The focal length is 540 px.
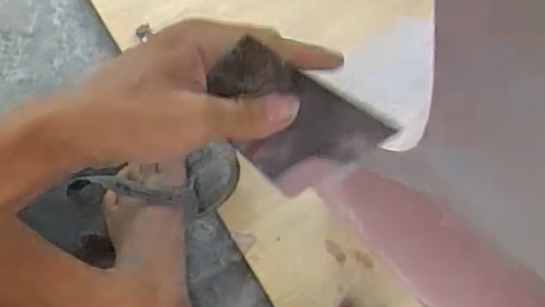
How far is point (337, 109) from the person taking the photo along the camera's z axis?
299 millimetres

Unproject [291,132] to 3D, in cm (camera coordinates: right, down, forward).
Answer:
(1.1, -1.3, 32.7)

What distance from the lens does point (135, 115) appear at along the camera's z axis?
0.884 feet

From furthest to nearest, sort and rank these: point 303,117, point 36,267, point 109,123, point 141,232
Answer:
1. point 141,232
2. point 36,267
3. point 303,117
4. point 109,123

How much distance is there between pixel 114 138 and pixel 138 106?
0.021 metres

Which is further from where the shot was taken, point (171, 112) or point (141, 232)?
point (141, 232)

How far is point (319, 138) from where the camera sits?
1.058ft

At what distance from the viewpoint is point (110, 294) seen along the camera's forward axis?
1.526 ft

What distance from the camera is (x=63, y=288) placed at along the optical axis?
17.35 inches

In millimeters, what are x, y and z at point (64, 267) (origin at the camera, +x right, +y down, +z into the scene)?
(-172, 94, 450)

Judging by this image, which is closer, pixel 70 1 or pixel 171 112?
pixel 171 112

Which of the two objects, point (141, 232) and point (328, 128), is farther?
point (141, 232)

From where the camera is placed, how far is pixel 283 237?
54.3cm

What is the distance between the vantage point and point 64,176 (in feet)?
0.954

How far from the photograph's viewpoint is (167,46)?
0.279 metres

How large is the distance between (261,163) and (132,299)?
8.04 inches

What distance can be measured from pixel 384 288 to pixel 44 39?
52.0 centimetres

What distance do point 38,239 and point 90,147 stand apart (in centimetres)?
20.8

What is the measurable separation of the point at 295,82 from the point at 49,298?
0.922ft

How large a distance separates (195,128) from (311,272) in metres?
0.303

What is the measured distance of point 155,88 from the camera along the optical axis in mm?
271

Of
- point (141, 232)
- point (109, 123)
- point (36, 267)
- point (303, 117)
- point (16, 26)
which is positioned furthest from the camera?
point (16, 26)

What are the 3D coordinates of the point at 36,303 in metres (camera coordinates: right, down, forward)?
(-0.185, 0.117, 0.425)
